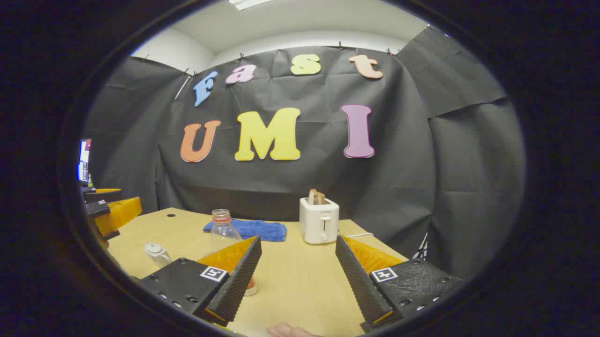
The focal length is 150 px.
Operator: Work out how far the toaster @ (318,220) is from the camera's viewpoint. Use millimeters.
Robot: 474 millimeters
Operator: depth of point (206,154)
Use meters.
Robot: 0.771 meters
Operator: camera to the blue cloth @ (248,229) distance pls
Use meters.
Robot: 0.567 meters
